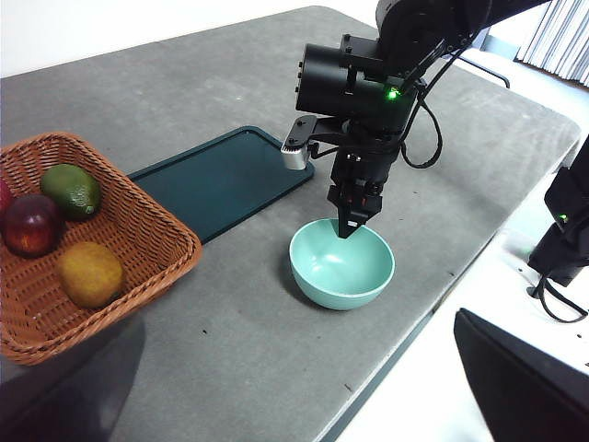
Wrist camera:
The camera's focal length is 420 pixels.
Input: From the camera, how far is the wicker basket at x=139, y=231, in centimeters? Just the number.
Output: 48.7
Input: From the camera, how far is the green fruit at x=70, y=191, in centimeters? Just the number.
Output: 48.1
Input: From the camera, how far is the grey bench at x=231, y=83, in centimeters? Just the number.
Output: 82.4
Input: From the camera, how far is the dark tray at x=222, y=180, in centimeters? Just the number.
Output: 61.2
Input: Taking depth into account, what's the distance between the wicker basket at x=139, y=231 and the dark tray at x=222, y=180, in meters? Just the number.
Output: 0.162
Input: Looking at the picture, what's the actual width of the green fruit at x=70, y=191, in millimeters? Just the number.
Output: 47
